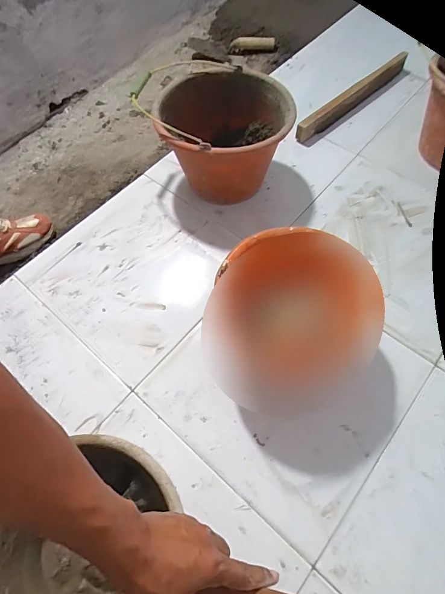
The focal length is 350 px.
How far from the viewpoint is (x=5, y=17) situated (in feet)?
2.931

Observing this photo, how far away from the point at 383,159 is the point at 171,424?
32.97 inches

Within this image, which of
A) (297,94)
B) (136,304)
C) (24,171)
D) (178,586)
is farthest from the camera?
(297,94)

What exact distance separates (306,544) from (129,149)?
1.046 metres

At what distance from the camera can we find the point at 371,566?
51.7cm

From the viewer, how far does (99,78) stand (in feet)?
3.850

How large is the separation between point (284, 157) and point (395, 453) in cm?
77.6

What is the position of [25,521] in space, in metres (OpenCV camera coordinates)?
(-0.146, 0.166, 0.258)

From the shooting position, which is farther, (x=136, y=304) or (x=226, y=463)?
(x=136, y=304)

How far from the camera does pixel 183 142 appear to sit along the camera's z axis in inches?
26.65

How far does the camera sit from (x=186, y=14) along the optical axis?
49.03 inches

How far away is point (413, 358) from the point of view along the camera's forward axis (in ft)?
2.150

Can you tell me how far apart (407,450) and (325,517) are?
17.8 centimetres

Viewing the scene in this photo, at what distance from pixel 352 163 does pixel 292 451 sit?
72.0 centimetres

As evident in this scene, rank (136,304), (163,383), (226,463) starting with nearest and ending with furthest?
(226,463), (163,383), (136,304)

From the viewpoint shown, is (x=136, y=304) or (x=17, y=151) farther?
(x=17, y=151)

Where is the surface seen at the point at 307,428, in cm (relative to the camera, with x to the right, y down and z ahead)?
(14.8, 22.9, 60.8)

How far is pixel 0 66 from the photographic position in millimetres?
955

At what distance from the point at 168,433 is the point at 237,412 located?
0.127 metres

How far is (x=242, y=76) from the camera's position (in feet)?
2.538

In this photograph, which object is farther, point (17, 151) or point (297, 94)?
point (297, 94)

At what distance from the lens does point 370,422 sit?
0.609m

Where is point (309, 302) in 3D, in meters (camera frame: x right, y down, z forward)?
(0.146, 0.009, 0.586)
